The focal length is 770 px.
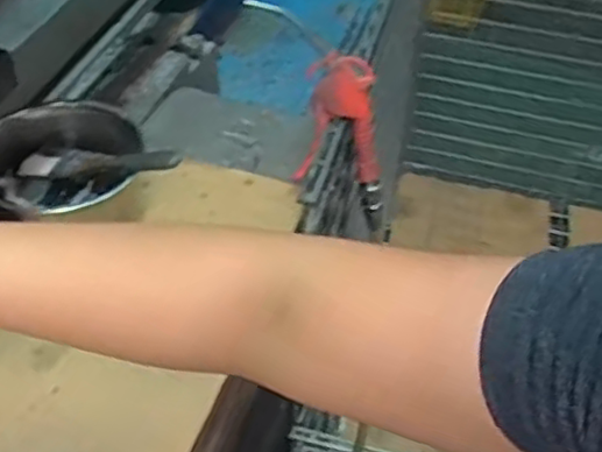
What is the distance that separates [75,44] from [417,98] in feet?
2.564

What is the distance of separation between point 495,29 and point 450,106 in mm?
285

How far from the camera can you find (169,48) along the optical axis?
950 mm

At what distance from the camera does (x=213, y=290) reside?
0.368 meters

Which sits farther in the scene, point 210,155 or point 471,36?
point 471,36

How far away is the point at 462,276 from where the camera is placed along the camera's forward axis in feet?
1.091

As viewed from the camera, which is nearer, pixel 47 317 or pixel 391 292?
pixel 391 292

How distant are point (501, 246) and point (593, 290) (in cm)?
170.5

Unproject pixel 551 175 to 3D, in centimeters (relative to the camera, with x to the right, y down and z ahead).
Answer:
(60.3, -12.3, 188.3)

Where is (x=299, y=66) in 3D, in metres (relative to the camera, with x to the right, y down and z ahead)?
(-0.002, -0.239, 1.152)

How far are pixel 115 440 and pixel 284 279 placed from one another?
27.9 cm

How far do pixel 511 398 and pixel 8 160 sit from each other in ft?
1.914

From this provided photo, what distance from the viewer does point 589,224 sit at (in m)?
1.926

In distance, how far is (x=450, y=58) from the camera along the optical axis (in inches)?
65.57

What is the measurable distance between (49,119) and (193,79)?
0.275 m

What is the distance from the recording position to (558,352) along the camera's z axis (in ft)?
0.923

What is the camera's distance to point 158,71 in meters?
0.937

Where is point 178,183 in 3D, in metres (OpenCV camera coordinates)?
(-0.124, -0.043, 0.772)

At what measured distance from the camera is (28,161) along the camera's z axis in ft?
2.321

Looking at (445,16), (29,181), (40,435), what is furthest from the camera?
(445,16)

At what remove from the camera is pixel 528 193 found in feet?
6.322

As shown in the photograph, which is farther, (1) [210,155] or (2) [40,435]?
(1) [210,155]

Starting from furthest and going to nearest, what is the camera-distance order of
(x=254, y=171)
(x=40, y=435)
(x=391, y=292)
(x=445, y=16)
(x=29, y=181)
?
(x=445, y=16) > (x=254, y=171) > (x=29, y=181) > (x=40, y=435) > (x=391, y=292)
